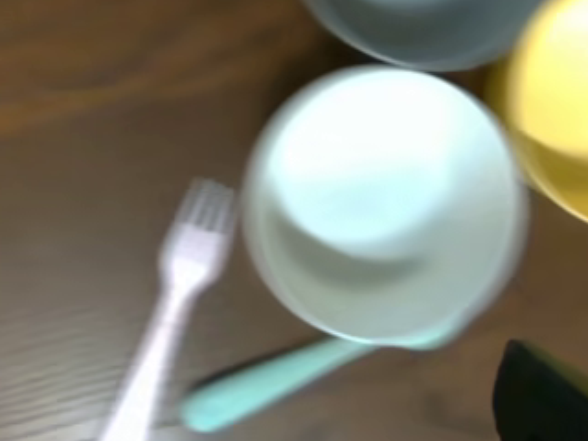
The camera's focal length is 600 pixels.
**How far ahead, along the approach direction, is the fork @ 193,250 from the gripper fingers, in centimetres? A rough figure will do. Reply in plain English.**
The forward distance from the fingertips along the gripper's pointing direction to the fork @ 193,250 is 17 centimetres.

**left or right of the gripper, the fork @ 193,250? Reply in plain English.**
Measured against the claw, the fork @ 193,250 lies left.

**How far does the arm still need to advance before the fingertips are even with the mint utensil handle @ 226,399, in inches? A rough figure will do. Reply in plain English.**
The axial distance from the jaws to the mint utensil handle @ 226,399 is 6 inches.

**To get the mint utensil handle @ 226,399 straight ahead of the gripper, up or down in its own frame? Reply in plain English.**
In the gripper's frame, the vertical direction toward the mint utensil handle @ 226,399 is down.

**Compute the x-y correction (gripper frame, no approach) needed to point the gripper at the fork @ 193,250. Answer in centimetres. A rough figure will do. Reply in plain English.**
The sideways and vertical offset from the gripper's axis to the fork @ 193,250 is 2 centimetres to the left and 9 centimetres down.

